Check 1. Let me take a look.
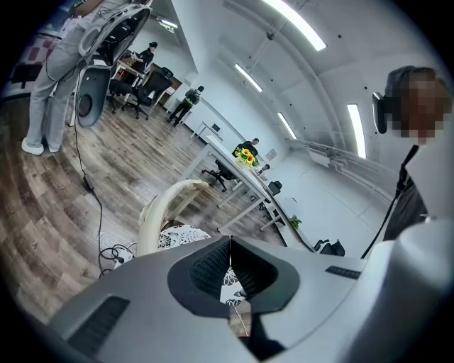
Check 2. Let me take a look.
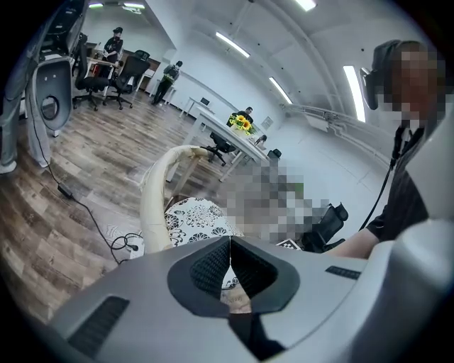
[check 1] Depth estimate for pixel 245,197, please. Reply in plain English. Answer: That's 3.49 metres.
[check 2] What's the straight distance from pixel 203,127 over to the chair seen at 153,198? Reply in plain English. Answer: Around 4.17 metres, point to point.
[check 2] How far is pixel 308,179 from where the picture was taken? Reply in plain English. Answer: It's 2.97 metres away.
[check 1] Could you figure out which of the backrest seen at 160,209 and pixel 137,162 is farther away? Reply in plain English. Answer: Pixel 137,162 is the more distant one.
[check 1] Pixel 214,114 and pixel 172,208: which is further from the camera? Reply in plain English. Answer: Pixel 214,114 sits farther back.
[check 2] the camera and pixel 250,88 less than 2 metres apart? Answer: no
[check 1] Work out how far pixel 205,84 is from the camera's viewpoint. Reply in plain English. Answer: Roughly 3.57 metres.
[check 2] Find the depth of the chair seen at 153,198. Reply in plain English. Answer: 0.13 metres.
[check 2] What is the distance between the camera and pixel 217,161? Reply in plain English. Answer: Somewhere near 2.31 metres.
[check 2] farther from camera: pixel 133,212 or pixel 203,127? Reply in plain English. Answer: Pixel 203,127 lies farther out.
